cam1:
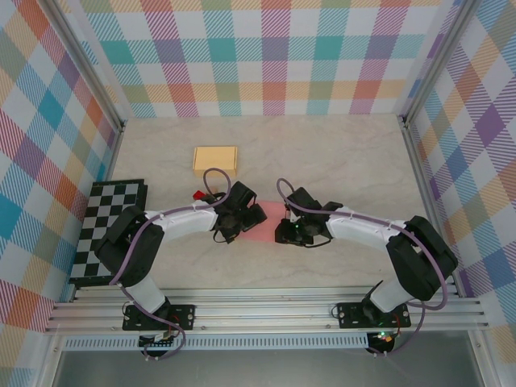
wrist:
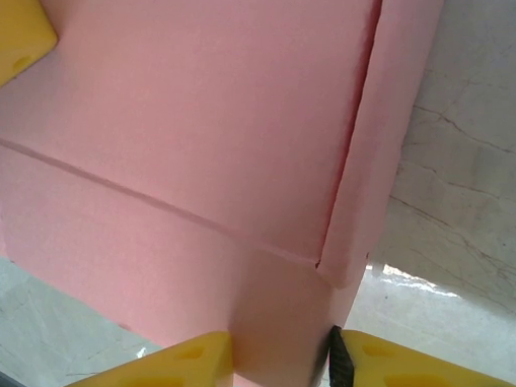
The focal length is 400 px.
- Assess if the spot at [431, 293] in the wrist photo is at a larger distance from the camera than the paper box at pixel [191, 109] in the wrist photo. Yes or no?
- Yes.
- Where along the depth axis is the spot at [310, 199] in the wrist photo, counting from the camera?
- Approximately 77 millimetres.
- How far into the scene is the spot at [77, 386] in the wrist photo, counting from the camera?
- Approximately 66 millimetres.
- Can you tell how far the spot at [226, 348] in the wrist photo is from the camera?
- Approximately 83 millimetres.
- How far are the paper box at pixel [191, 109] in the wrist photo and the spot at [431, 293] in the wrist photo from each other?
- Approximately 80 millimetres.
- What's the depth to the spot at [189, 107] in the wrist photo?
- Approximately 86 millimetres.
